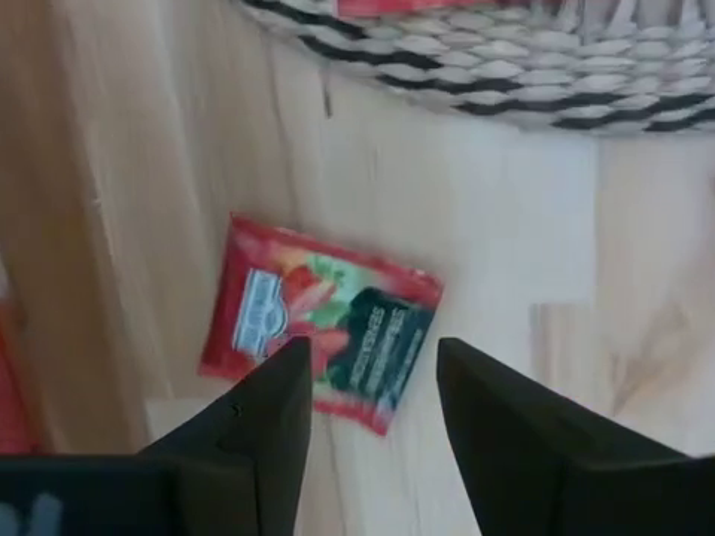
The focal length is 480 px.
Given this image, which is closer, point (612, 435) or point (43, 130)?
point (612, 435)

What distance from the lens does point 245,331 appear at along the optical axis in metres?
0.17

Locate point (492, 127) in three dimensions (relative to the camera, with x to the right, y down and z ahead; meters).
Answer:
(0.040, -0.042, 0.149)

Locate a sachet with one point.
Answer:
[321, 335]

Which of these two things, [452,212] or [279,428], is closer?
[279,428]

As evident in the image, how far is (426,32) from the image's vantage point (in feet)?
0.45

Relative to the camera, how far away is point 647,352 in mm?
166

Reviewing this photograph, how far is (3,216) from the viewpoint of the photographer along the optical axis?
0.443ft

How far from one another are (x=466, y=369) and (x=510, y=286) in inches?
3.24

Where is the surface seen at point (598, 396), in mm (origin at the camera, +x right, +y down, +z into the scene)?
(83, 45, 172)

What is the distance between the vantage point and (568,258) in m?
0.16

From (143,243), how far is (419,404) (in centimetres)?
11.5

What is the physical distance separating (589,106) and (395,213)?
64mm

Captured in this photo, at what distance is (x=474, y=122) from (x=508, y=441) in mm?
103

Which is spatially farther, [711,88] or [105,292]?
[105,292]

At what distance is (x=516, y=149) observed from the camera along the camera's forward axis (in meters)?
0.15

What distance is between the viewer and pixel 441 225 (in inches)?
6.31

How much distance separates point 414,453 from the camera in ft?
0.60
